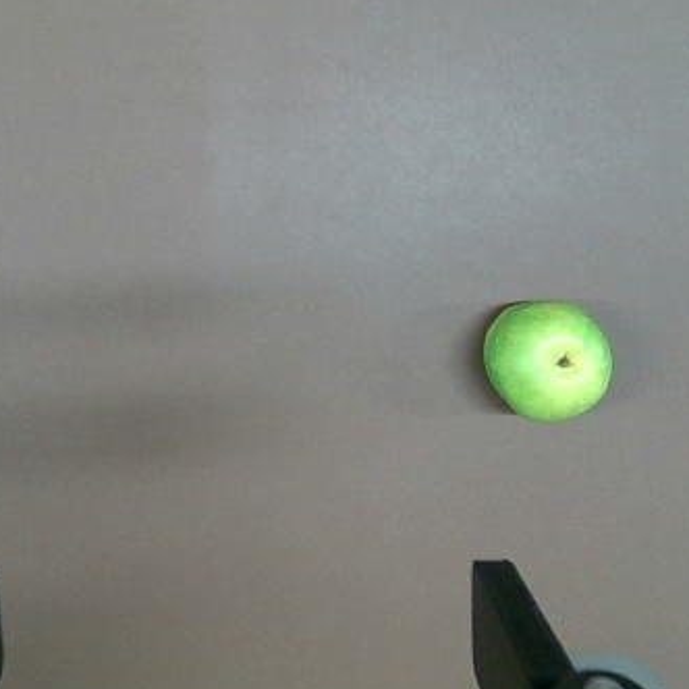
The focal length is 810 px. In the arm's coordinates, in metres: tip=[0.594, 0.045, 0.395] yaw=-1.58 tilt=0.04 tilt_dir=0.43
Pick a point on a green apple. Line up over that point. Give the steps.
Green apple: pixel (544, 349)
Where the gripper would land: (279, 326)
Offset right in the picture ~ 0.166 m
Offset up in the picture ~ -0.008 m
Picture right, in the arm's axes = (cos(yaw), sin(yaw)) = (cos(-1.58), sin(-1.58)) = (-0.009, -1.000)
Picture up, in the arm's axes = (-sin(yaw), cos(yaw)) = (1.000, -0.009)
Move = offset right * picture right + offset up * picture up = 0.166 * (-0.009, -1.000) + (-0.008) * (1.000, -0.009) = (-0.009, -0.166) m
Goal = tip + move = (0.594, 0.045) + (-0.009, -0.166) = (0.585, -0.121) m
Length of the move = sqrt((-0.009)**2 + (-0.166)**2) = 0.166 m
Lined up before the move (within 0.02 m)? 0.166 >= 0.02, so no
